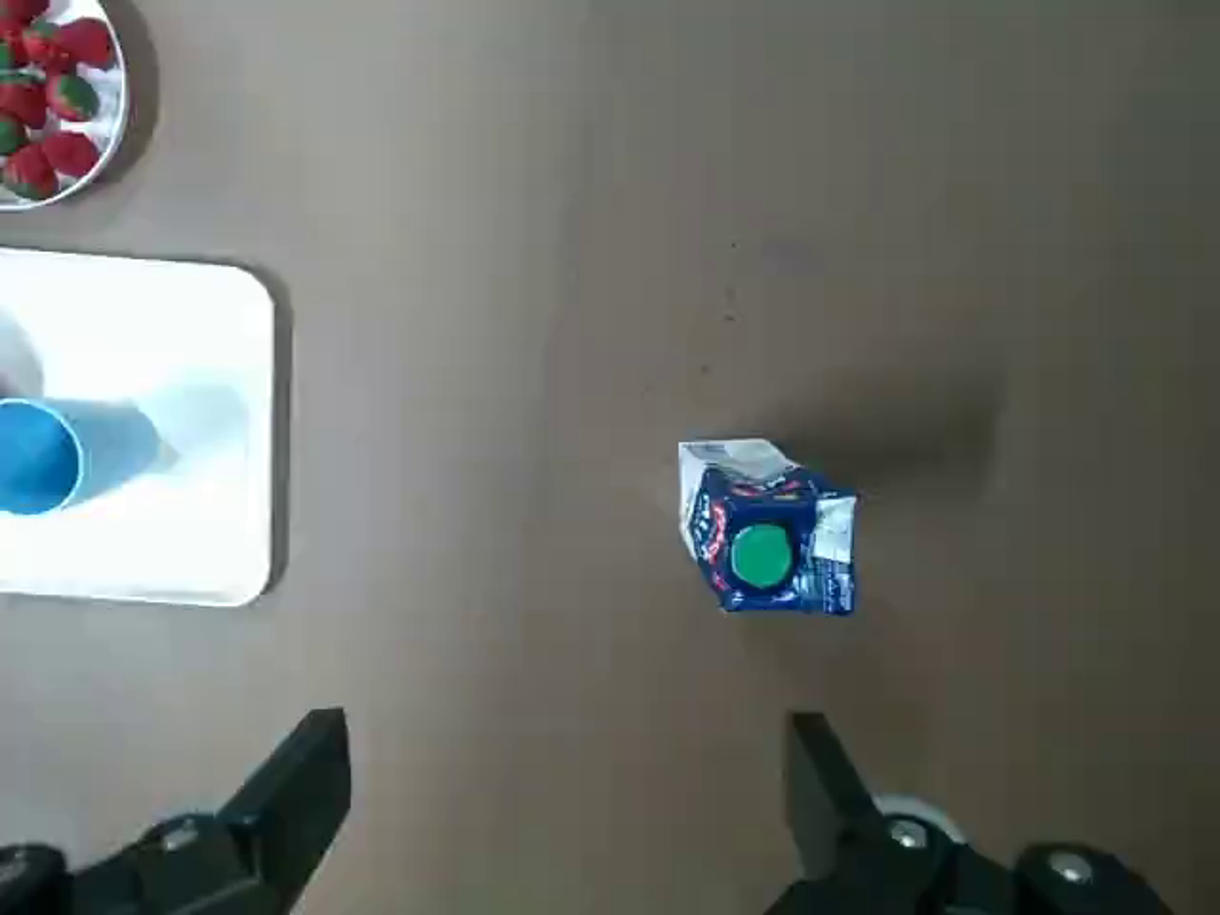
distance from camera to the green cap located at (761, 557)? Answer in cm.
About 40.5 cm
width of the green cap located at (761, 557)? Answer in cm.
About 3.3 cm
